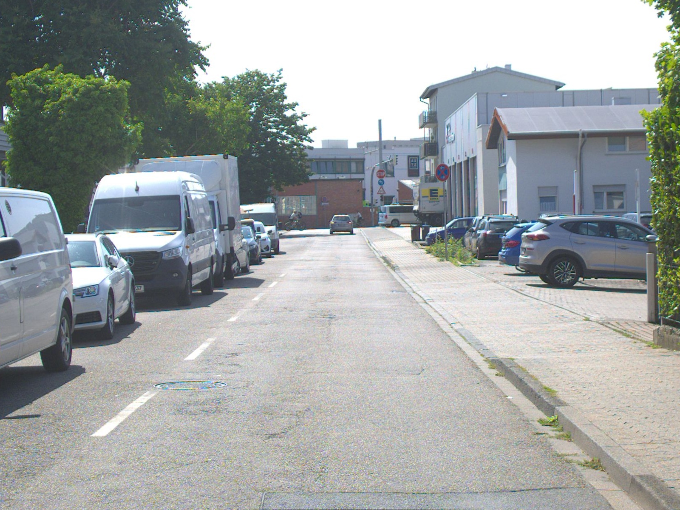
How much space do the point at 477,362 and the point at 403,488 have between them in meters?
7.64

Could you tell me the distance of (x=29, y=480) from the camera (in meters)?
8.82

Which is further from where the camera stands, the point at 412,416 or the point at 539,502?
the point at 412,416

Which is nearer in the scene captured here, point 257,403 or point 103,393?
point 257,403

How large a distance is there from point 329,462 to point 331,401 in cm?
317

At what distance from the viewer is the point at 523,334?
63.7 ft

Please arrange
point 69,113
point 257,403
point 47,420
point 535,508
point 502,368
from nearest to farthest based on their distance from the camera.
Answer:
point 535,508, point 47,420, point 257,403, point 502,368, point 69,113

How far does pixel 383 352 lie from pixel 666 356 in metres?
3.63

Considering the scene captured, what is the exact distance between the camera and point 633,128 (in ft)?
230

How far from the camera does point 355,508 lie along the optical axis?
314 inches

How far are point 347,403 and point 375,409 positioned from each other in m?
0.48

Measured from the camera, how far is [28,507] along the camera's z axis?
7965 mm

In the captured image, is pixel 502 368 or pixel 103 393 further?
pixel 502 368

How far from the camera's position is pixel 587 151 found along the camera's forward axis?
71175 mm

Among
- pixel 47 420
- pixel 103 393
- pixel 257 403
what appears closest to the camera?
pixel 47 420

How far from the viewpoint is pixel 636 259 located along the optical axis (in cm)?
3279

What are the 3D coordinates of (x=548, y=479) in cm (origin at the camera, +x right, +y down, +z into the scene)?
(126, 134, 877)

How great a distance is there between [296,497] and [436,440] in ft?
7.98

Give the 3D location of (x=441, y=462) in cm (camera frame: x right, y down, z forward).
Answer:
(66, 133, 941)

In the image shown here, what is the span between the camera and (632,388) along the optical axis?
12.4 meters

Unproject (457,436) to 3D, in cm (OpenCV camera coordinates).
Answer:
(85, 132, 1064)

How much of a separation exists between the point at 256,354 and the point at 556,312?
8027mm

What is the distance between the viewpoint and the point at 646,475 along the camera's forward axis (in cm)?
834
